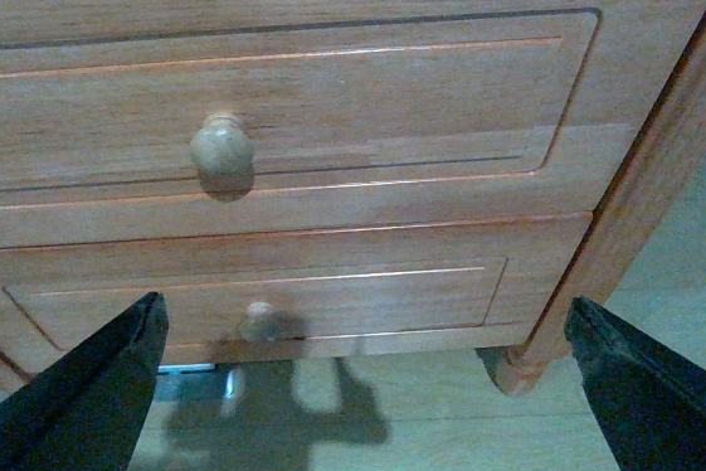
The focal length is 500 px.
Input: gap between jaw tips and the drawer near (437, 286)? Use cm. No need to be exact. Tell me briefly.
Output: The fingertips are 21 centimetres from the drawer near (437, 286).
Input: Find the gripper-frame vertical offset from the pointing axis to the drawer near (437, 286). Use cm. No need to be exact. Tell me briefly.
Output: The gripper should go 12 centimetres down.
